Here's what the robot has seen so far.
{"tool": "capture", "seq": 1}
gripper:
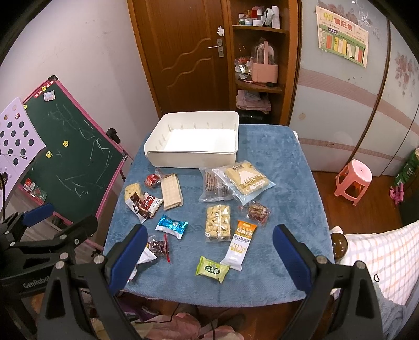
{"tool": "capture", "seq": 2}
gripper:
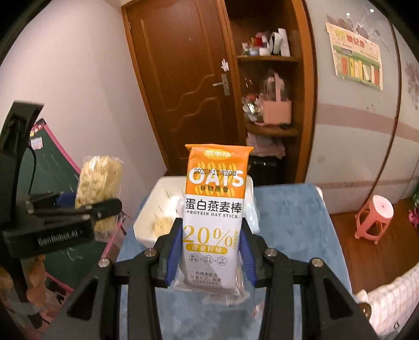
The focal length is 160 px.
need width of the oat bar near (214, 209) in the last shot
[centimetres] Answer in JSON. {"value_cm": 3.9}
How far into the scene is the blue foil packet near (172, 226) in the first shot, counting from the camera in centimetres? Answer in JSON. {"value_cm": 40.1}
